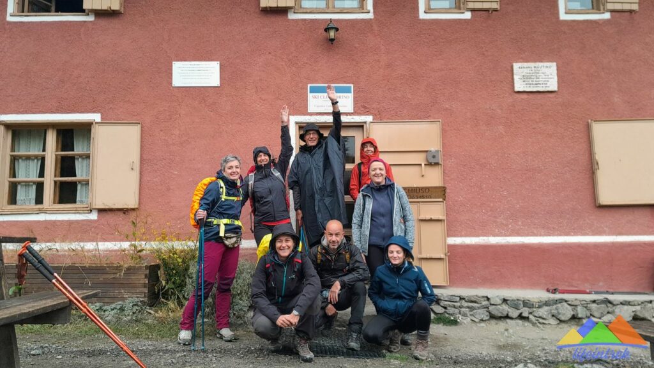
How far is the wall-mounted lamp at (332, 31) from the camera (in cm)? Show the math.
Opposite edges: (330, 19), (333, 43)
Real span ≈ 31.9 cm
Span in pixels = √((333 - 330)² + (43 - 19)²) = 24 px
Focal length ≈ 450 px
Distance from the camera = focal length · real span / span in pixels = 450 · 31.9 / 24 = 598.1 cm
